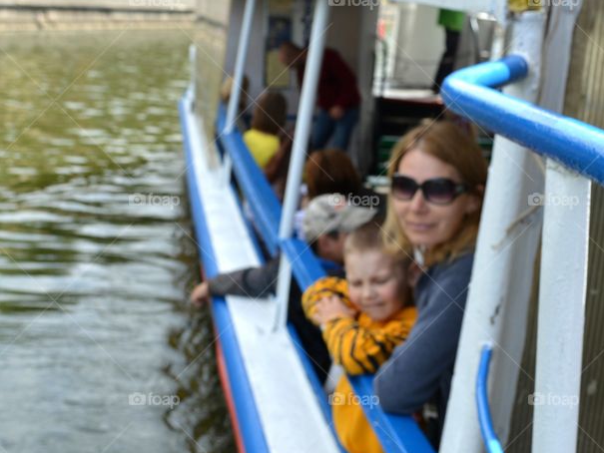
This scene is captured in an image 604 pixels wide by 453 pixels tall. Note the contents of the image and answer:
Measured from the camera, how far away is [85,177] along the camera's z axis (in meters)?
9.11

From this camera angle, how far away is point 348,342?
102 inches

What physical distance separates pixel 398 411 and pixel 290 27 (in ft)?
20.1

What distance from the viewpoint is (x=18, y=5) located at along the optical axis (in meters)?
25.9

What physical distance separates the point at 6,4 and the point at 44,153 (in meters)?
17.2

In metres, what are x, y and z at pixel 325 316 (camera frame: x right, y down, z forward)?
(0.08, 0.29, 2.85)

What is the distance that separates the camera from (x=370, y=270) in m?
2.54

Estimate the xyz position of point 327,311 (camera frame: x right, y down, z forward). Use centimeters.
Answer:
(8, 28, 286)

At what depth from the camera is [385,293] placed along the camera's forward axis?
258 cm

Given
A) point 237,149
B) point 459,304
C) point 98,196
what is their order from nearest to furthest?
point 459,304
point 237,149
point 98,196

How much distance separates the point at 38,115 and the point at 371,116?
262 inches

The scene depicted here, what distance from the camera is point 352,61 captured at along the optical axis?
7.52 metres

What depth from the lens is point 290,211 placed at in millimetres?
4073

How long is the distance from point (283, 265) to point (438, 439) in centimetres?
166

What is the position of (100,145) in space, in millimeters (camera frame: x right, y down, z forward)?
(-2429, -979, 10811)

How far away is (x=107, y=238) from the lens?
7.05 metres

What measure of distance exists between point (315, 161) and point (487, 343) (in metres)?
2.56

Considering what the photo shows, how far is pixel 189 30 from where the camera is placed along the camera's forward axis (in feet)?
106

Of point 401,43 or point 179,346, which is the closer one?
point 179,346

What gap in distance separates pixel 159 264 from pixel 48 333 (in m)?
1.43

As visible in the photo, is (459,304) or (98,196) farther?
(98,196)

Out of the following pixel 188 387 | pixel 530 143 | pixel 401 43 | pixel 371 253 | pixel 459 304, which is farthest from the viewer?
pixel 401 43
